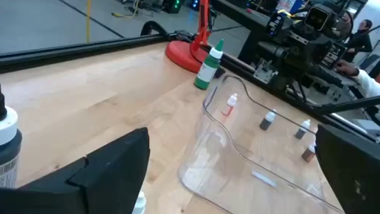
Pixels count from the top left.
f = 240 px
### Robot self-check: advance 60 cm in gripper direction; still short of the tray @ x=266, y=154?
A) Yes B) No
B)

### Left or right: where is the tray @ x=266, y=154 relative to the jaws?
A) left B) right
B)

